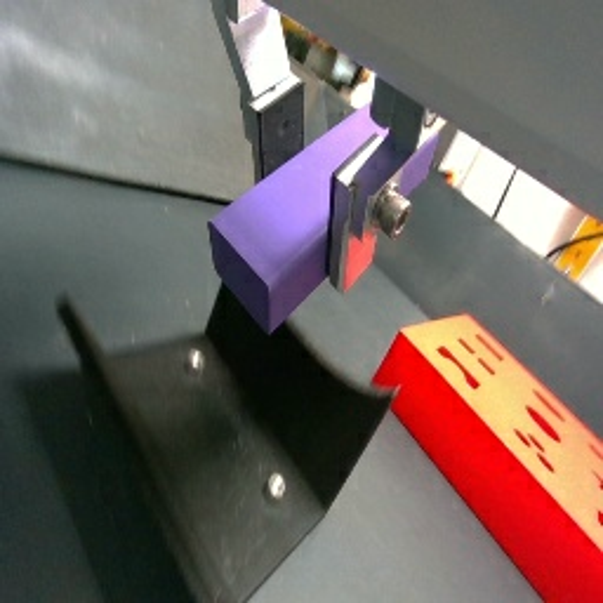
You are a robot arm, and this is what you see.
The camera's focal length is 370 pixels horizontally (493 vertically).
[request] Where along the depth axis is the point at column 241, row 493, counting from the camera? Tell me briefly.
[reply] Around 184 mm.
[request] Where along the depth axis is the point at column 305, row 396, counting from the camera? Tell me briefly.
[reply] Around 208 mm.
[request] Where along the depth axis is the point at column 406, row 243, counting from the camera? Tell me briefly.
[reply] Around 601 mm.
[request] Where along the depth axis is the point at column 182, row 227, counting from the camera? Tell me briefly.
[reply] Around 358 mm.
[request] Where along the depth axis is the point at column 130, row 326, counting from the camera? Tell me briefly.
[reply] Around 233 mm.
[request] Where along the depth axis is the point at column 385, row 531, counting from the camera? Tell me briefly.
[reply] Around 228 mm.
[request] Less than 160 mm between the lens and the point at column 90, row 163? Reply YES or NO.
[reply] NO
